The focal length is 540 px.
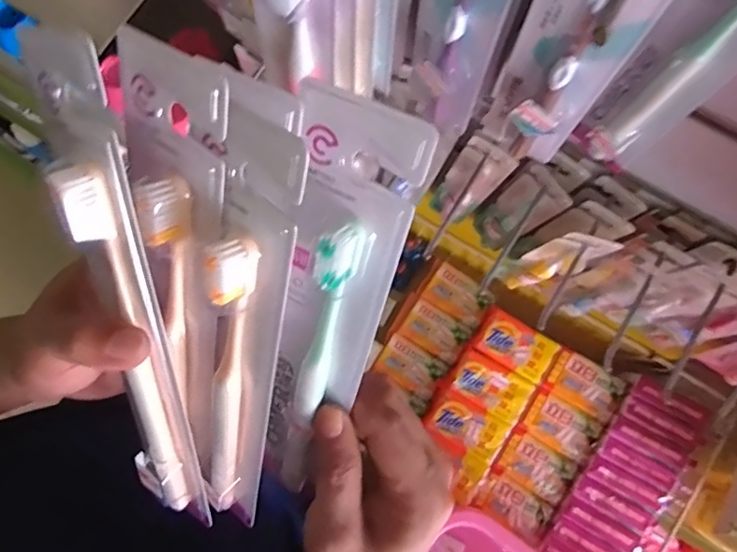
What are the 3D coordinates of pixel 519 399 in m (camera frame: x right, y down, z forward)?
(0.225, 0.186, 0.824)

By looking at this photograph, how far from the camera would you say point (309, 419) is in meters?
0.259

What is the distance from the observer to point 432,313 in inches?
34.59

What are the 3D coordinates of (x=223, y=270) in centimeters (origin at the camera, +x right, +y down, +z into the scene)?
(-5.0, -0.2, 18.1)

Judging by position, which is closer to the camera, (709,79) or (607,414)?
(709,79)

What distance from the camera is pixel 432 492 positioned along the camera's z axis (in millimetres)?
248

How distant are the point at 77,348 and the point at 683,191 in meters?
0.456

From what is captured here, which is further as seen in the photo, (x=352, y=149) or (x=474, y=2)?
(x=474, y=2)

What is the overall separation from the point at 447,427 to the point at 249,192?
0.712 meters

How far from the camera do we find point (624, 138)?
0.357m

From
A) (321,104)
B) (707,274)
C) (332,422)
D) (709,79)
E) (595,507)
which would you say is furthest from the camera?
(595,507)

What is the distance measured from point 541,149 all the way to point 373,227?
9.12 inches

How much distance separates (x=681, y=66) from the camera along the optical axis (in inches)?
11.56

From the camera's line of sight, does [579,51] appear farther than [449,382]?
No

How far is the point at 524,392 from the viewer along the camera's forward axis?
82.5cm

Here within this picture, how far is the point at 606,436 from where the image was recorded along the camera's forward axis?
814 mm

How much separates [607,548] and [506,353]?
0.316 meters

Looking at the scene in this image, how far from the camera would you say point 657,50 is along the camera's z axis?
30.5cm

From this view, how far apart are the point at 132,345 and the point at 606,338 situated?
794 millimetres

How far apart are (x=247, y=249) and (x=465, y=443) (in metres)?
0.712

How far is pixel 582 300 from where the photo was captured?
0.622 meters

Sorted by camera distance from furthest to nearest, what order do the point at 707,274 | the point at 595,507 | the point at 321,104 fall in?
the point at 595,507
the point at 707,274
the point at 321,104

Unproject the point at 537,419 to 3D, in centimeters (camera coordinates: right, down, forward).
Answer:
(25.4, 21.7, 83.2)
